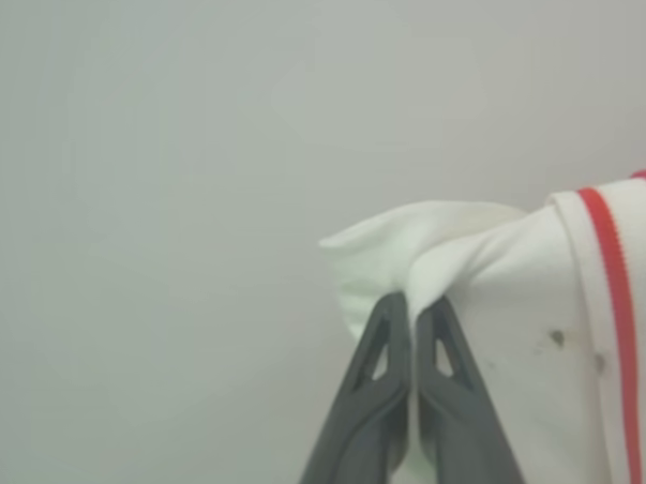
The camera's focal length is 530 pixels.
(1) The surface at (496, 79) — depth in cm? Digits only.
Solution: 33
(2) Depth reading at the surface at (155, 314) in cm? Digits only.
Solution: 37
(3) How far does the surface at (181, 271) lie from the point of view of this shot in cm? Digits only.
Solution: 36
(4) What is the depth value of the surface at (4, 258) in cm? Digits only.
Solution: 35
